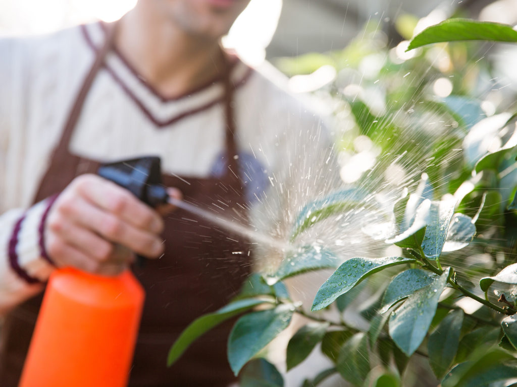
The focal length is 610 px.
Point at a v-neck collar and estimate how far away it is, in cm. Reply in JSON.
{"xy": [152, 97], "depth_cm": 84.5}
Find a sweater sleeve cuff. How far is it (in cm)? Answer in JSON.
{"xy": [31, 244], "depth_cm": 67.9}
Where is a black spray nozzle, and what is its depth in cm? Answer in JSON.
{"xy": [138, 180], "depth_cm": 61.0}
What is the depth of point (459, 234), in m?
0.403
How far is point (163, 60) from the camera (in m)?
0.857
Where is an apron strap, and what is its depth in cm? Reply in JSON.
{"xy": [84, 91], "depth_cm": 82.0}
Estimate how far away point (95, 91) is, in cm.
82.8
